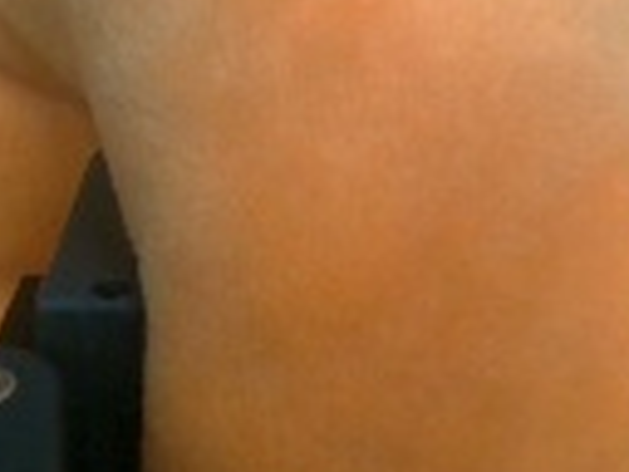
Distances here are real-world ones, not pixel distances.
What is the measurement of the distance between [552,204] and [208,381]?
0.087 ft

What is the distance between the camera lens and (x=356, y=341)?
0.236ft

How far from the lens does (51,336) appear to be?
8.3cm

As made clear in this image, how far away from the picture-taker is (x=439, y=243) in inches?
2.81

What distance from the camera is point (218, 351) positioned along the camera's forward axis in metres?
0.074

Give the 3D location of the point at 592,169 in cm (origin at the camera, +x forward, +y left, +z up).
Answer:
(7.4, -1.9, 0.5)

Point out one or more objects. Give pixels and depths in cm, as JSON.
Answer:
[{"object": "orange plush", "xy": [361, 159], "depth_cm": 7.1}]

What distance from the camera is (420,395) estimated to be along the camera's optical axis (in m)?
0.073

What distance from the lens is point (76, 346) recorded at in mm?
83

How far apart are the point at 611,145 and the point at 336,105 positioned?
1.9 cm

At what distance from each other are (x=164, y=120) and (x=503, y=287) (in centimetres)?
2.6

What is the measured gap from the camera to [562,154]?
73 millimetres

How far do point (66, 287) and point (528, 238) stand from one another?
0.037m

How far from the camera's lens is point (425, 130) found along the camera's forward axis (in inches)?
2.78

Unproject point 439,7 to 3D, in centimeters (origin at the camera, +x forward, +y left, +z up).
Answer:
(7.0, -0.8, 1.5)
